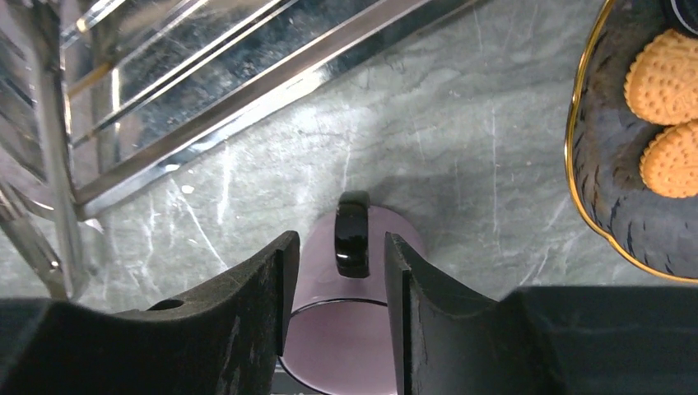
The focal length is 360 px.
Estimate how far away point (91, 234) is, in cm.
27.2
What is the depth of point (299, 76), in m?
0.195
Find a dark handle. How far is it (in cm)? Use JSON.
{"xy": [355, 201], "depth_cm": 17.0}
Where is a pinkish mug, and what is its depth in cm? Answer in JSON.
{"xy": [337, 351], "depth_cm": 20.0}
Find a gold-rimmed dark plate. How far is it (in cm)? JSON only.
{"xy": [645, 222], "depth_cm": 22.1}
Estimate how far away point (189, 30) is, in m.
0.185
